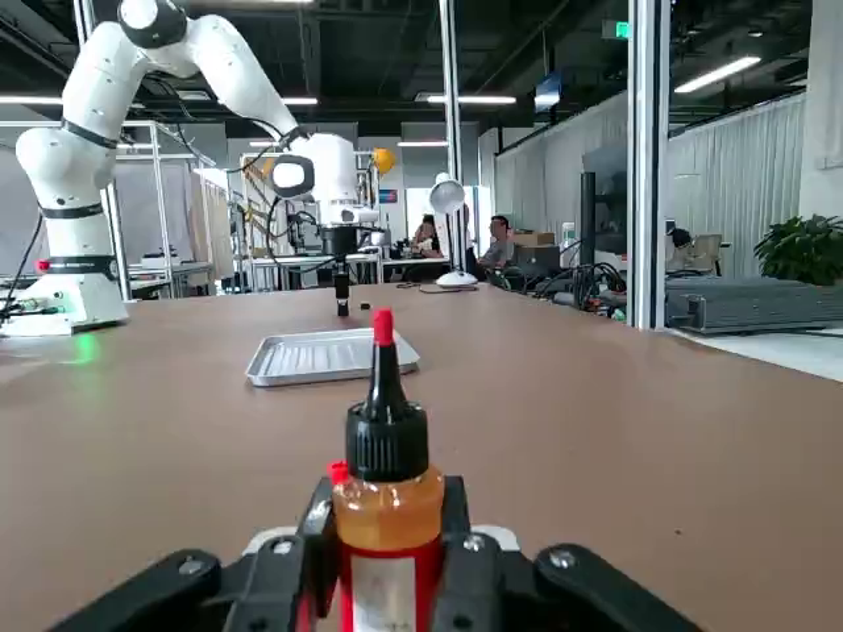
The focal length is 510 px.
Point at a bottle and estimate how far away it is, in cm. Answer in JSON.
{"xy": [387, 506], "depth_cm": 12.2}
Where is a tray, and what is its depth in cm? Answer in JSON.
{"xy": [326, 356], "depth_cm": 67.9}
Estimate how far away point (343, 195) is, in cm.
98.2
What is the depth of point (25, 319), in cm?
98.4
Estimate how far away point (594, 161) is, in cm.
149.3
